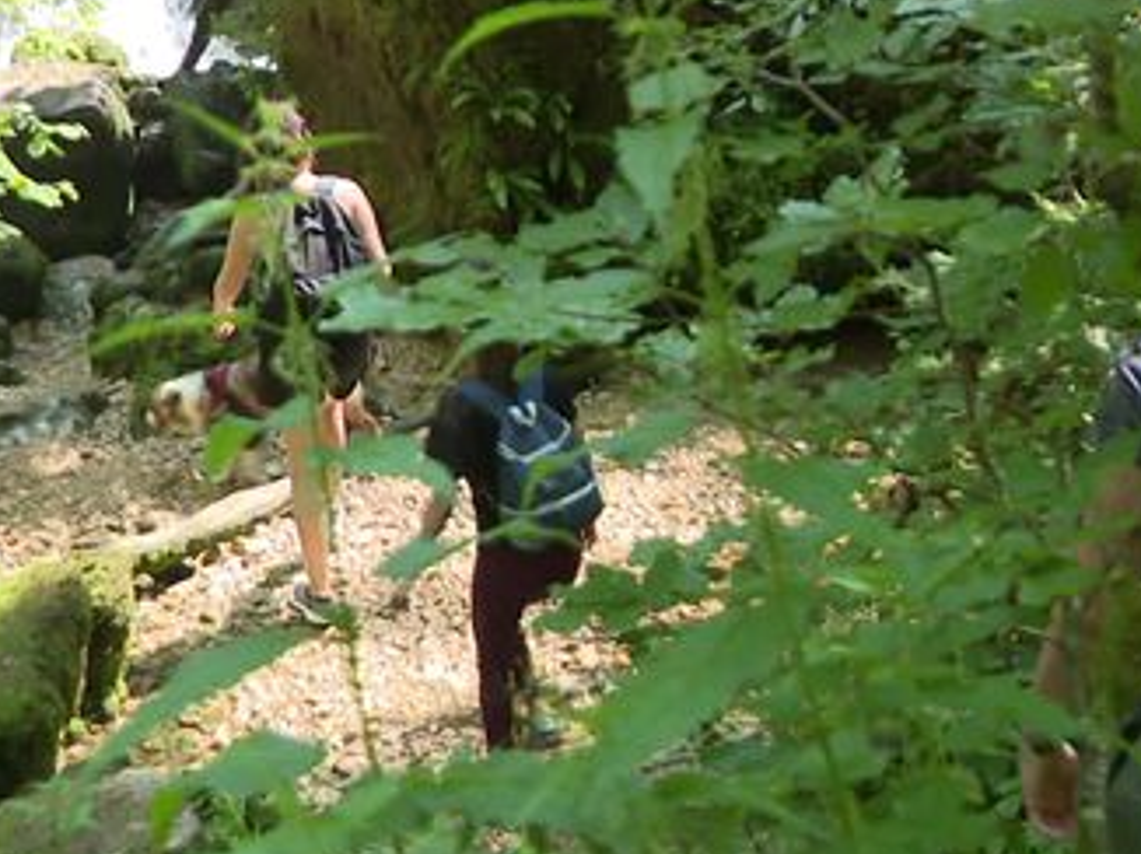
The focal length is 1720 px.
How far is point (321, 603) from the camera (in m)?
5.86
